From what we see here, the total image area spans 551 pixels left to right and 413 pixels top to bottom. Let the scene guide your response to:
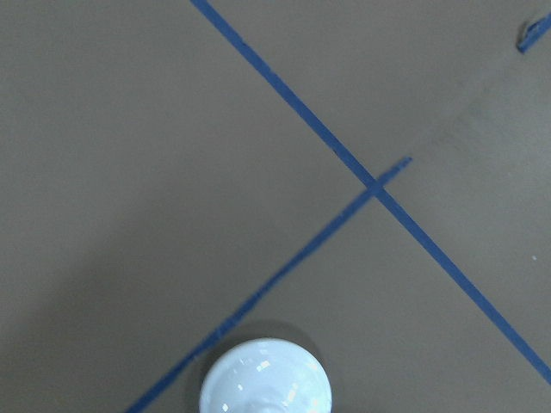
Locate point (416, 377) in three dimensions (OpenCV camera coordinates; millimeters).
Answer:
(125, 151, 355)

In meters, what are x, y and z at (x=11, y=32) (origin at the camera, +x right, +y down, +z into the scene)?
(-0.219, -0.146, 0.330)

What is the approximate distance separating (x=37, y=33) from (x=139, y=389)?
0.314 m

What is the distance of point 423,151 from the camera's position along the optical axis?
1.132 ft

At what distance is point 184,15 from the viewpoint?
333 mm

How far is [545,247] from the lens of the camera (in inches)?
13.88

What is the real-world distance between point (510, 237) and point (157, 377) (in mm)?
332

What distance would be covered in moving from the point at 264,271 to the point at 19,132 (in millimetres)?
237

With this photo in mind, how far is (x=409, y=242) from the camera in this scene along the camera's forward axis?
1.144 ft

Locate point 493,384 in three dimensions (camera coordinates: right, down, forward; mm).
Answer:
(196, 158, 358)

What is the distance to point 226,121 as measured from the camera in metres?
0.338

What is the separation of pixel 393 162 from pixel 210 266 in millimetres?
182

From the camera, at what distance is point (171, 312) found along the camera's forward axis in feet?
1.132

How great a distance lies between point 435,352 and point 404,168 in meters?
0.166

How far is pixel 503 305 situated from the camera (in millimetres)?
355

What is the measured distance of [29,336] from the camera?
342mm

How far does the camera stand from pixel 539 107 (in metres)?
0.346

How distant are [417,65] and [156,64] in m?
0.221
